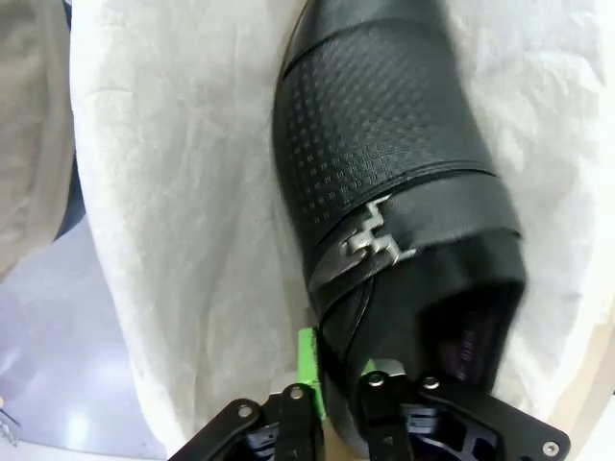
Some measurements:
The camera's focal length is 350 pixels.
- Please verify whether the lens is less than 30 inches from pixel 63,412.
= no
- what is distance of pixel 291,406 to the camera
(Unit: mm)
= 94
